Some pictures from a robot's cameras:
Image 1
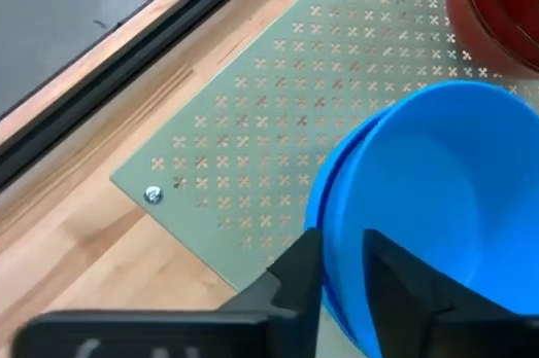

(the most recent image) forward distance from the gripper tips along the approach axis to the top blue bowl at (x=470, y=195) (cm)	5.5
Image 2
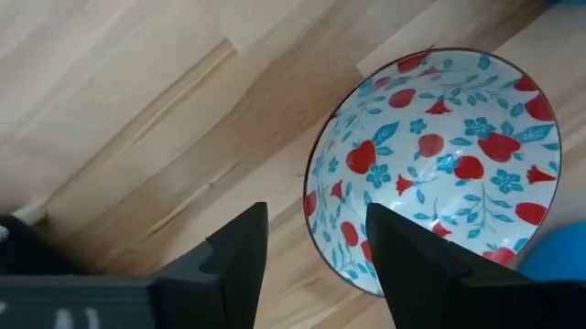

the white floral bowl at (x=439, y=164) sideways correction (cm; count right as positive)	7.6
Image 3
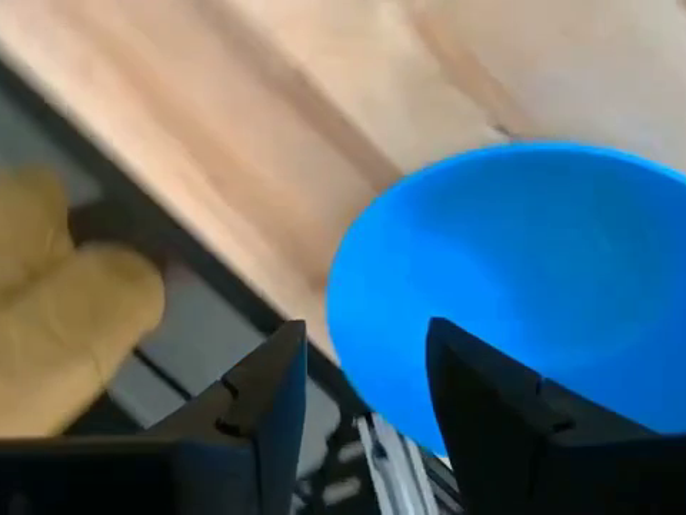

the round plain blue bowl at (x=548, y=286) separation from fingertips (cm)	10.1
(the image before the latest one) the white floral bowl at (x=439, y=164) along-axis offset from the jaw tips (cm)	6.9
